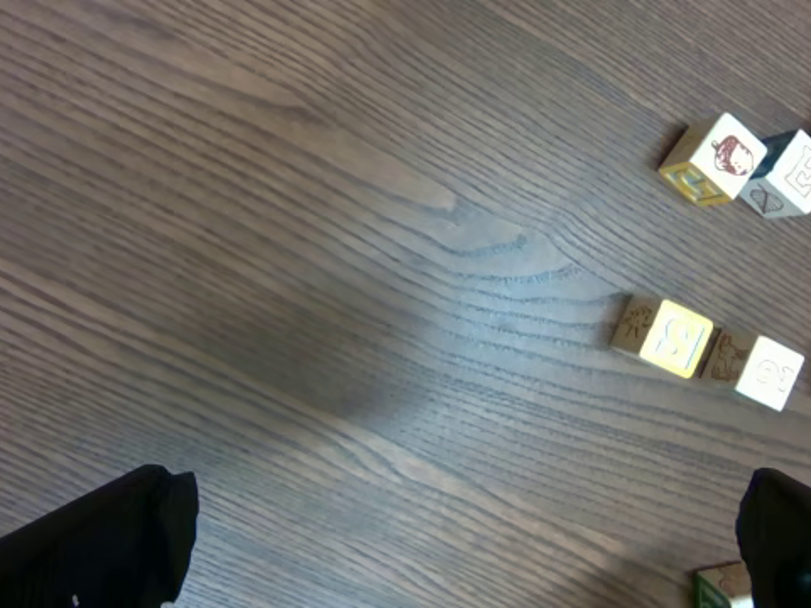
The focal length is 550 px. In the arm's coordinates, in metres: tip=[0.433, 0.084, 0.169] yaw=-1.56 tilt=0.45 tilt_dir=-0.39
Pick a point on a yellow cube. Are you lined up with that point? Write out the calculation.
Yellow cube: pixel (664, 335)
Where the gripper would land: (378, 359)
Gap right in the picture ≈ 0.134 m
Gap up in the picture ≈ 0.014 m
Picture right, in the arm's axes = (cos(yaw), sin(yaw)) = (cos(-1.56), sin(-1.56)) = (0.011, -1.000)
Picture up, in the arm's axes = (-sin(yaw), cos(yaw)) = (1.000, 0.011)
Move = gap right · picture right + gap up · picture up = 0.134 · (0.011, -1.000) + 0.014 · (1.000, 0.011) = (0.015, -0.134) m
New position = tip + move = (0.433, 0.084) + (0.015, -0.134) = (0.448, -0.050) m
Distance to move = √(0.015² + (-0.134)²) = 0.135 m
Lined up (within 0.02 m)? 0.135 ≥ 0.02, so no
